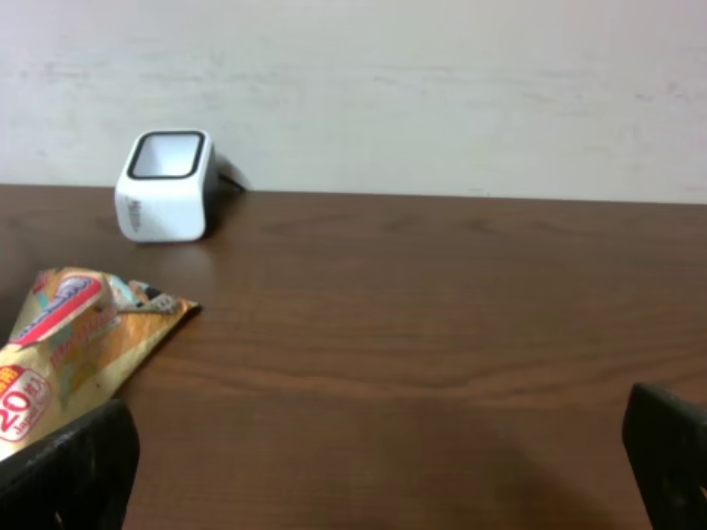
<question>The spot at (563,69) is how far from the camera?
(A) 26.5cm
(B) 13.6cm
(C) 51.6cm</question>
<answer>(C)</answer>
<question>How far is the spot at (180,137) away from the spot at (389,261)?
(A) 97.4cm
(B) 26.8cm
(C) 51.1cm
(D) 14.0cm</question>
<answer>(B)</answer>
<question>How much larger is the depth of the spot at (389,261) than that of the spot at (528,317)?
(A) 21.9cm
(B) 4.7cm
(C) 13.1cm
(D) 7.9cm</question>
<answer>(D)</answer>
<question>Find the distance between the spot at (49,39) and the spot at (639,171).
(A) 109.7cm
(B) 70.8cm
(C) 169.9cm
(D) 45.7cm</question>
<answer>(B)</answer>
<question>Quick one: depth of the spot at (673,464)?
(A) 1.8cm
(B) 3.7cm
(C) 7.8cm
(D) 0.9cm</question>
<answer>(C)</answer>
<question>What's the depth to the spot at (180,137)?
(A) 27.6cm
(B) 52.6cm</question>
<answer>(B)</answer>
